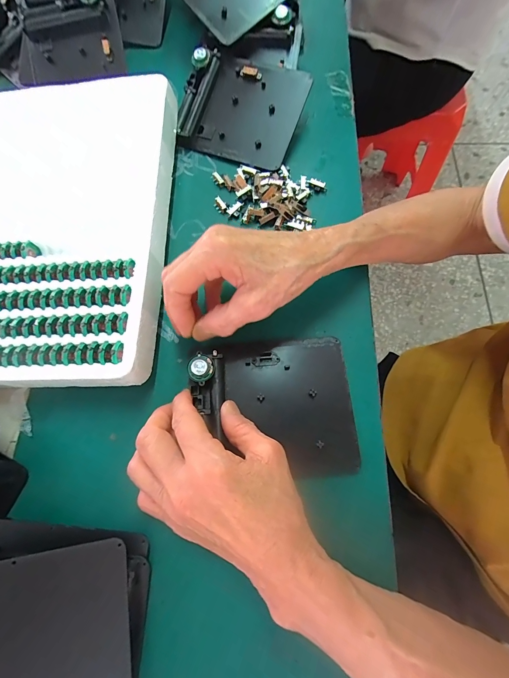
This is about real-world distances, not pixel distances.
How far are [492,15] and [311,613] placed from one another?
0.916m

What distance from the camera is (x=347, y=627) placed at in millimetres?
169

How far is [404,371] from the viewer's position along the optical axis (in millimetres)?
368

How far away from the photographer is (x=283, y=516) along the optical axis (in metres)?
0.181

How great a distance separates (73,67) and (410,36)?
0.588 m

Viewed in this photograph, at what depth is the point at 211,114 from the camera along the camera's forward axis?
337mm

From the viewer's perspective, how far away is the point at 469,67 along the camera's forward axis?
0.605m

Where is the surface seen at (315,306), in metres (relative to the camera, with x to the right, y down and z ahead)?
(0.055, -0.030, 0.272)

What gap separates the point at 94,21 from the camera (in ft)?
1.177

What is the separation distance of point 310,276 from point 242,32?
32.1cm

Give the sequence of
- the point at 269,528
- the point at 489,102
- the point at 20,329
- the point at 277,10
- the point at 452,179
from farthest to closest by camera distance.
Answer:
the point at 489,102 → the point at 452,179 → the point at 277,10 → the point at 20,329 → the point at 269,528

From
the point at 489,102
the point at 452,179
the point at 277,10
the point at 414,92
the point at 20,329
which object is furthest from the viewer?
the point at 489,102

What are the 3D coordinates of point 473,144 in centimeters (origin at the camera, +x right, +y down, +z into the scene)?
(96.7, -85.9, 134.1)

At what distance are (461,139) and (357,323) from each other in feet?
5.308

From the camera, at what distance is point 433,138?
752mm

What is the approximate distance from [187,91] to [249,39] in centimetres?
9.5

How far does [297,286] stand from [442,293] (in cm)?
110.7

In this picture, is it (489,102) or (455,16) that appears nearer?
(455,16)

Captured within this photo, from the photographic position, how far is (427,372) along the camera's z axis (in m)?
0.352

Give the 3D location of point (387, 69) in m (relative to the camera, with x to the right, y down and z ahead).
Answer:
(0.279, -0.564, 0.636)

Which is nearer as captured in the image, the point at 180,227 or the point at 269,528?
the point at 269,528

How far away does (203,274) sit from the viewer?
0.202m

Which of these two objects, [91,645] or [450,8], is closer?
[91,645]
